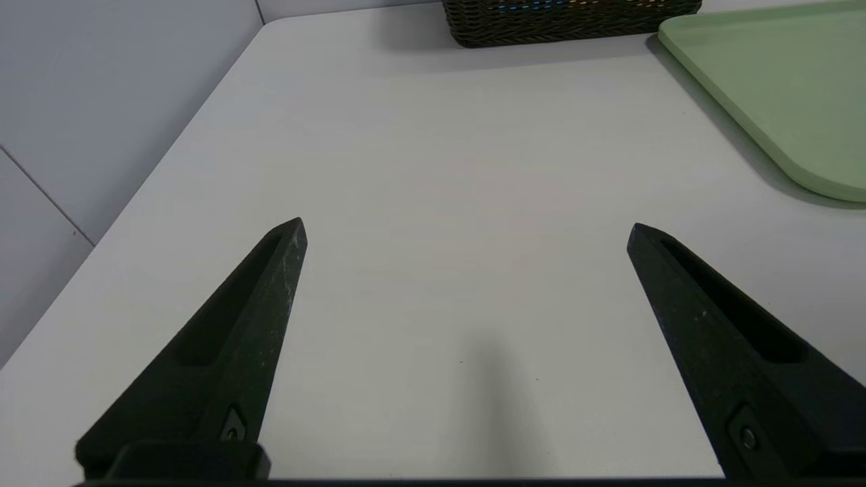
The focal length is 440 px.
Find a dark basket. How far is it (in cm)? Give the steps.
Location: (567, 28)
Opposite edges: (448, 24), (659, 24)
Size in the image = 659 - 448 = 211 px
Actual size ~ 20.4 cm
Depth = focal length * actual size / size in the image = 440 * 20.4 / 211 = 42.5 cm
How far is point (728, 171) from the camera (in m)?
0.266
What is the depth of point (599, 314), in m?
0.204
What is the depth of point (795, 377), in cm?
7.1
